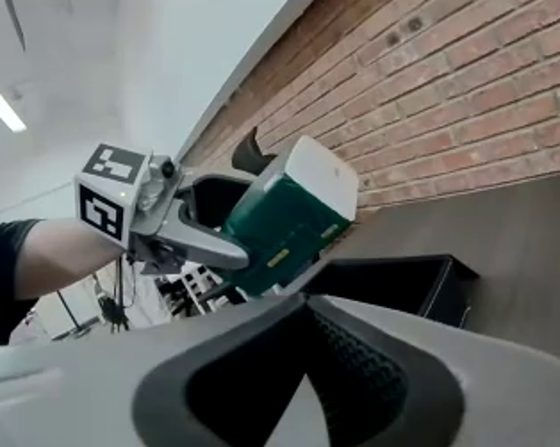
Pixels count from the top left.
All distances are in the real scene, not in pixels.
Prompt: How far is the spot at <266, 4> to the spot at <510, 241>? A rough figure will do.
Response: Approx. 33 inches

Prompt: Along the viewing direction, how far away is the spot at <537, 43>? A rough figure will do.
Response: Approx. 12 inches

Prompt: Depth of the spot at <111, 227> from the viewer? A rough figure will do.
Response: Approx. 10 inches

